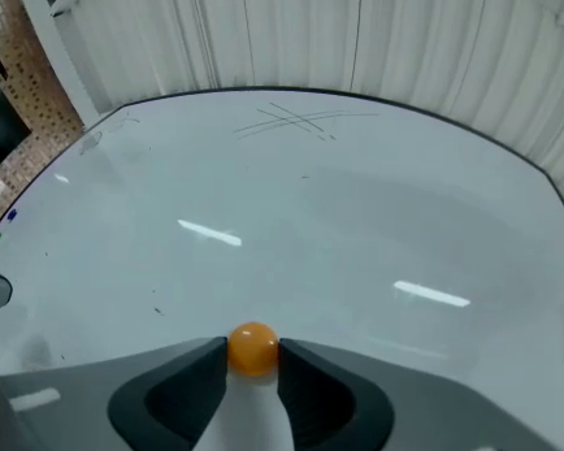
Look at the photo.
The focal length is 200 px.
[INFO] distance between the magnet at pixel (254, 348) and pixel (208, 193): 14.3 centimetres.
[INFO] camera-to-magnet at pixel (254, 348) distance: 10.4 centimetres.
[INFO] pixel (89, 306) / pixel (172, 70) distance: 220.3 centimetres.
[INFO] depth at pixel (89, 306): 10.6 centimetres.
